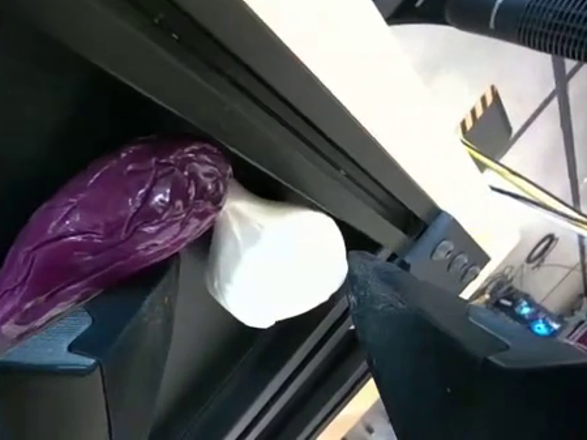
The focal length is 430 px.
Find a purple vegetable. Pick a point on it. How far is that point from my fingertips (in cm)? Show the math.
Where the fingertips would meet: pixel (272, 278), depth ≈ 10.9 cm
Purple vegetable: pixel (138, 204), depth ≈ 7.9 cm
Ahead = object depth - fingertip depth = 7.9 - 10.9 = -3.0 cm
Right of the fingertips ≈ -2.8 cm
Down from the fingertips ≈ -1.9 cm
Distance = √(ahead² + right² + down²) = √((-3.0)² + (-2.8)² + (-1.9)²) = 4.5 cm
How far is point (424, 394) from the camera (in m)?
0.072
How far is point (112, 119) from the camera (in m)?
0.086
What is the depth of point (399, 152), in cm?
12.3
